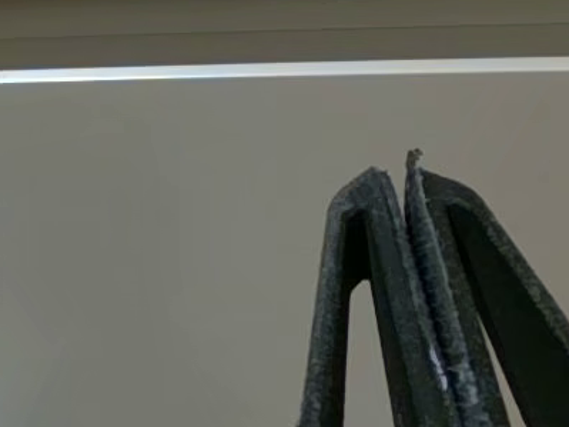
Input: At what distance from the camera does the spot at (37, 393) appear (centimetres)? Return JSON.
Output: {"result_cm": 40.4}
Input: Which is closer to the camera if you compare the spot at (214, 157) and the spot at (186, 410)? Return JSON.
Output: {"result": "spot at (214, 157)"}
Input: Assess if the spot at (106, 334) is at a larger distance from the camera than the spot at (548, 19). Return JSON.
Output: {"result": true}
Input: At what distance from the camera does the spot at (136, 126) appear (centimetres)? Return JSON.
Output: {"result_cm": 29.1}
